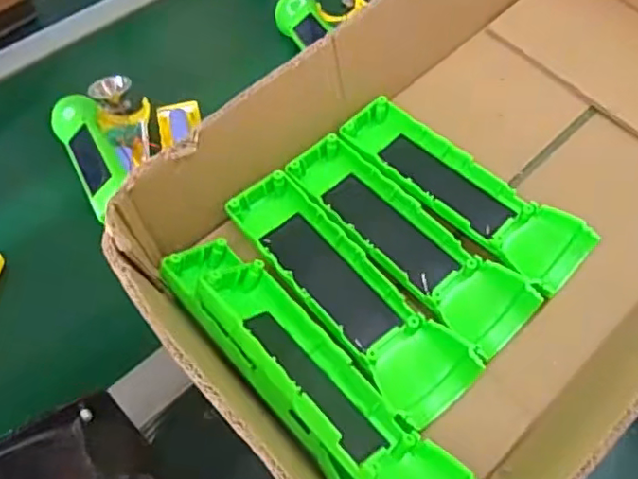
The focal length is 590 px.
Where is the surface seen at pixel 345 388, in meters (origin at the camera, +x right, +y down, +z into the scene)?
(0.013, 0.073, 0.288)

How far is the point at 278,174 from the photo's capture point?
0.348m

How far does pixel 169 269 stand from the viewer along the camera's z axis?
0.309m

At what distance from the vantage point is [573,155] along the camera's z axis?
16.47 inches

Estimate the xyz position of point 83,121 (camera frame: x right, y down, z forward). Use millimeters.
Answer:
(-231, -116, 579)

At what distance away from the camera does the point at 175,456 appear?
16.16 inches

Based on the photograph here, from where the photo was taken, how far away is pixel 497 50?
0.438 m

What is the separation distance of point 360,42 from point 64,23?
0.522 meters

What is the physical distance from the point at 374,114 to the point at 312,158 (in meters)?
0.054

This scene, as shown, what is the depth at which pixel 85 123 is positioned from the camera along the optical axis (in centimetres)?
57.4

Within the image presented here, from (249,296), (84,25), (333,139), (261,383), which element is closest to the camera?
(261,383)

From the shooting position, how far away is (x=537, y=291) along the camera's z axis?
0.316 m

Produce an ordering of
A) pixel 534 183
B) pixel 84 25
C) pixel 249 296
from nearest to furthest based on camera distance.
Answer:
pixel 249 296 → pixel 534 183 → pixel 84 25

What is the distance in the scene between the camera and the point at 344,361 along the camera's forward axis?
29.1 centimetres

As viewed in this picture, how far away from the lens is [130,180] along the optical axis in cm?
29.3

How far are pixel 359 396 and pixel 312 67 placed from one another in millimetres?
186

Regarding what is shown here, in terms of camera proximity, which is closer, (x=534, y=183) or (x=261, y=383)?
(x=261, y=383)

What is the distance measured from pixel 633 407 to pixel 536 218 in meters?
0.131

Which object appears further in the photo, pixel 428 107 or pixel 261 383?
pixel 428 107

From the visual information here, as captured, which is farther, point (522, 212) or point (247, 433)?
point (522, 212)

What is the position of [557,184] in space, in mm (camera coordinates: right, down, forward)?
(173, -40, 427)

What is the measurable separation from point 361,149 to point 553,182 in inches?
6.16

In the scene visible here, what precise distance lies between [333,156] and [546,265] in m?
0.145
